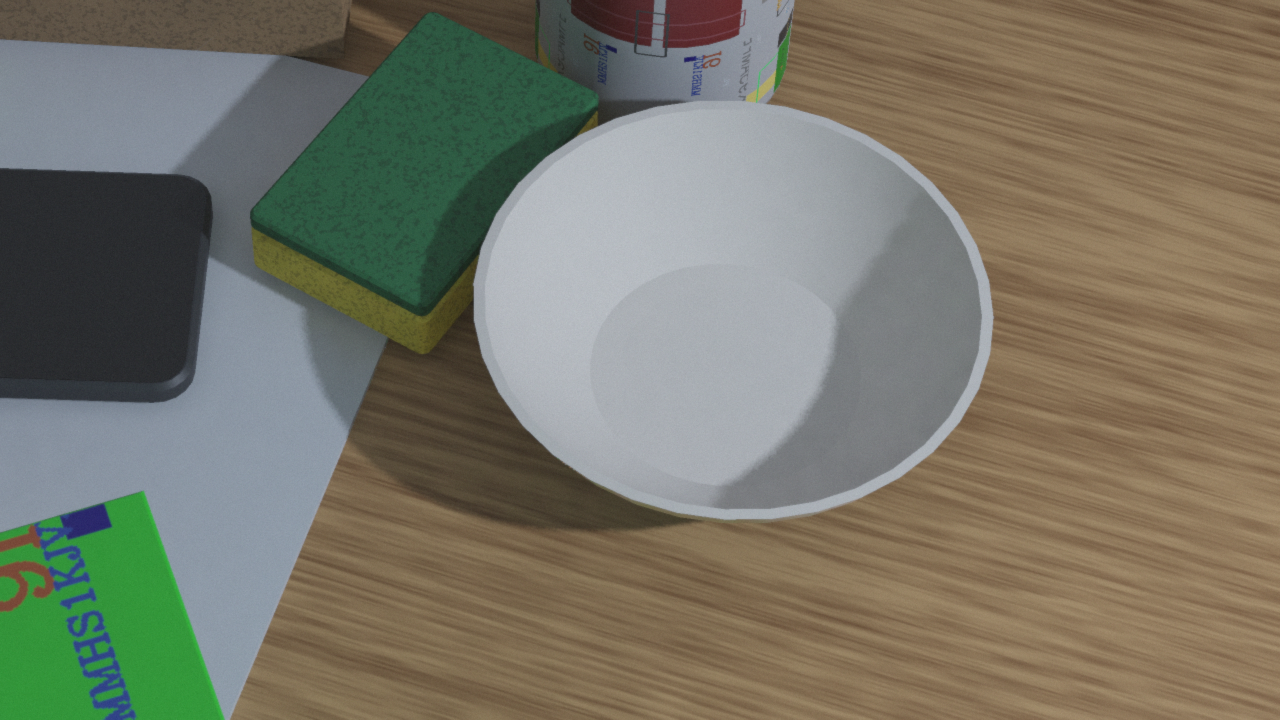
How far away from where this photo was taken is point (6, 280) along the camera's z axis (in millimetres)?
866

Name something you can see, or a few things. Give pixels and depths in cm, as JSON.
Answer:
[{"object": "sponge", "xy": [415, 179], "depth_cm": 87.1}]

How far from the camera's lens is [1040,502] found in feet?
2.79

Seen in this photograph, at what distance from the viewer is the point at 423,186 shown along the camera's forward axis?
0.87 m

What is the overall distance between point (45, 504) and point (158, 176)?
0.11 metres

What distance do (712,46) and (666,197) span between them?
4.3 centimetres

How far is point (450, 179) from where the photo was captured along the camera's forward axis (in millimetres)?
872

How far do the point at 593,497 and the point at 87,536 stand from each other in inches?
9.66

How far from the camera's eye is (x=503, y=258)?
84.9cm

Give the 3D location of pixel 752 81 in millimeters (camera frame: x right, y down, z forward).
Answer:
(32, -79, 903)

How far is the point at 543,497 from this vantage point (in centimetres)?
84.4

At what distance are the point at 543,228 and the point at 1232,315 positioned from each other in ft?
0.64

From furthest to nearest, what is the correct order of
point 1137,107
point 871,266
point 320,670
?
point 1137,107, point 871,266, point 320,670

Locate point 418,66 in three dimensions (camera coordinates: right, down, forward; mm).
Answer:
(-62, -82, 895)

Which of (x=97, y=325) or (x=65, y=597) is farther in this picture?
(x=97, y=325)

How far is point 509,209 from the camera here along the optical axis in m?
0.85

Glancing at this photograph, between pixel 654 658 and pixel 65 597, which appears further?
pixel 654 658

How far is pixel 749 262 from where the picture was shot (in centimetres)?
88.6
